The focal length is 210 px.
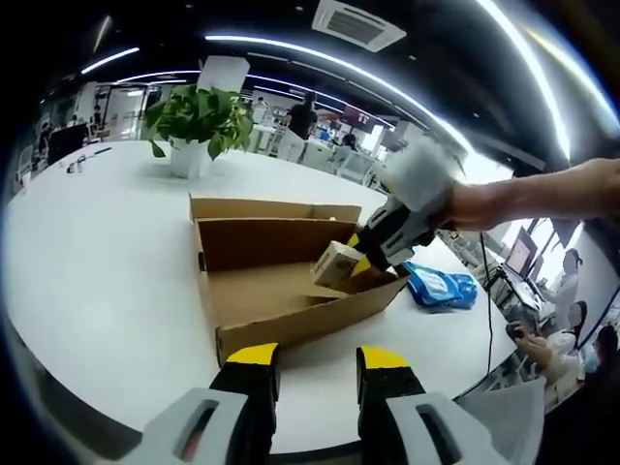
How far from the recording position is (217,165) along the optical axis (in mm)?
665

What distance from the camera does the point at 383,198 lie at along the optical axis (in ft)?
3.754

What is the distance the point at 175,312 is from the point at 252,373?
0.667ft

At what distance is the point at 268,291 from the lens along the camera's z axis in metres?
0.292

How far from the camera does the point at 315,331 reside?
0.771 ft

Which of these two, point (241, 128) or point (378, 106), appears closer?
point (241, 128)

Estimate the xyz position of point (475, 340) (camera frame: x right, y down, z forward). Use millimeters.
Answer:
(388, 220, 362)

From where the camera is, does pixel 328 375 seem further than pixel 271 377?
Yes

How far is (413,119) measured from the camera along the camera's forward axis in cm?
399.2

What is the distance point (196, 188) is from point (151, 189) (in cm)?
13.5

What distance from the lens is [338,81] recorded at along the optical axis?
3.656 meters

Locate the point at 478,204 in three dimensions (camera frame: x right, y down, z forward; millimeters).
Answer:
(185, -55, 181)

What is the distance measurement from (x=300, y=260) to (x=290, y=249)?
0.129 ft

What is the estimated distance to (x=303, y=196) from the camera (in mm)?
674

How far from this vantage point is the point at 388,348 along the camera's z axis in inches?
11.07

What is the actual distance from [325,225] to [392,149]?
134.29 inches

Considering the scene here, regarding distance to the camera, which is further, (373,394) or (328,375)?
(328,375)

